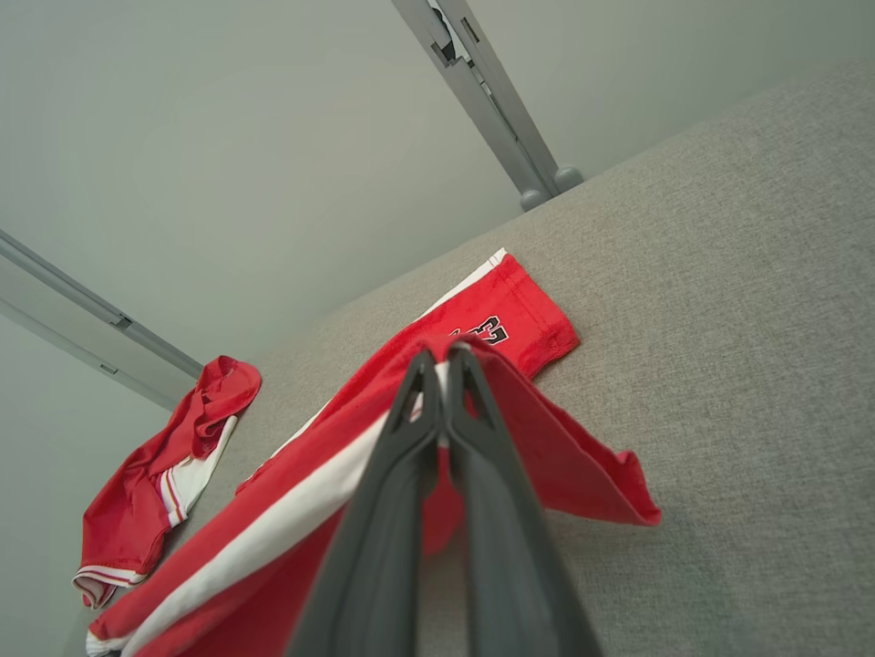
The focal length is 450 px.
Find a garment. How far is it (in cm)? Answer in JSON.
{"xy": [142, 503], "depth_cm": 45.9}
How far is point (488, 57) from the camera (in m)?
0.54
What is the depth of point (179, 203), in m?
0.74
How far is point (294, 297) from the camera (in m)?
0.85
